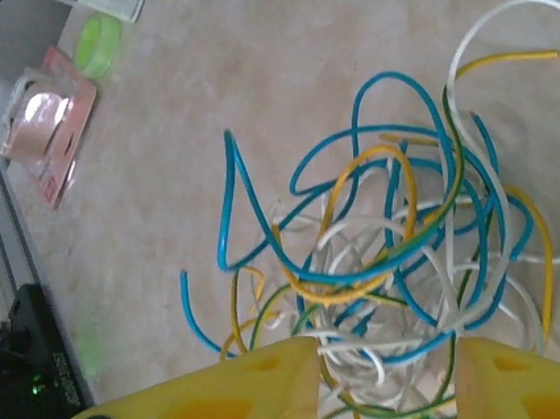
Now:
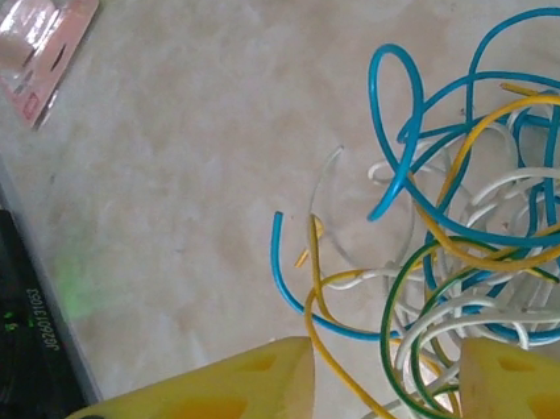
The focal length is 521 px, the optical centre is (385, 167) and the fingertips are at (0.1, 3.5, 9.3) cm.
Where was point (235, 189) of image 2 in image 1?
[203, 246]
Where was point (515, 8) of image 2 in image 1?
[399, 63]
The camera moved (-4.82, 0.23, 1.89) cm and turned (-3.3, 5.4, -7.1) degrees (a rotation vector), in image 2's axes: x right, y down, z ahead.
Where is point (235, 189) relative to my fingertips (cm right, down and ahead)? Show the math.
Match in image 1: (203, 246)
Lens distortion: small
With the camera's turn undone = (203, 246) rotated by (3.3, -5.4, 7.1) degrees = (140, 191)
Disparity in x = 140 - 235 = -95 px
Pixels from centre = 140 - 385 = -245 px
Depth = (focal length × move right - pixels from centre × move ahead) / disparity = (521 × (-4.82) - (-245) × 1.89) / (-95) = (-2511.22 - (-463.05)) / (-95) = -2048.17 / (-95) = 21.6 cm
Right of the camera = (x - centre x) × depth / focal length = (235 - 385) × 21.6 / 521 = -6.2 cm
Down from the camera = (y - centre y) × depth / focal length = (189 - 167) × 21.6 / 521 = 0.9 cm
From the fingertips = (right, down, depth) - fingertips = (-6.2, 0.9, 21.6) - (0.1, 3.5, 9.3) = (-6.3, -2.6, 12.3) cm
Is that point where the fingertips would close? no
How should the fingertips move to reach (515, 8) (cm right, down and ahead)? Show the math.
Match in image 1: (399, 63)
Lens distortion: small
With the camera's turn undone = (399, 63) rotated by (3.3, -5.4, 7.1) degrees = (365, 31)
Disparity in x = 365 - 515 = -150 px
Pixels from centre = 365 - 385 = -20 px
Depth = (focal length × move right - pixels from centre × move ahead) / disparity = (521 × (-4.82) - (-20) × 1.89) / (-150) = (-2511.22 - (-37.8)) / (-150) = -2473.42 / (-150) = 16.5 cm
Right of the camera = (x - centre x) × depth / focal length = (515 - 385) × 16.5 / 521 = 4.1 cm
Down from the camera = (y - centre y) × depth / focal length = (8 - 167) × 16.5 / 521 = -5.0 cm
From the fingertips = (right, down, depth) - fingertips = (4.1, -5.0, 16.5) - (0.1, 3.5, 9.3) = (4.0, -8.5, 7.2) cm
Is that point where the fingertips would close? no
